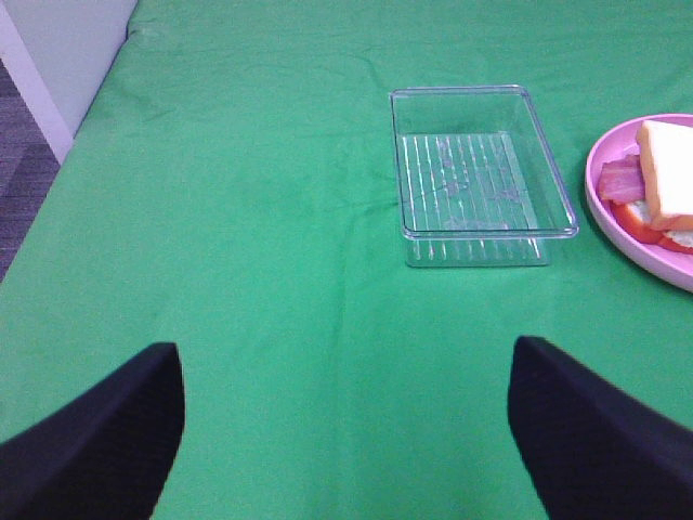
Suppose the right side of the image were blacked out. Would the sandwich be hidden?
yes
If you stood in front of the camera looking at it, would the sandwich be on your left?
yes
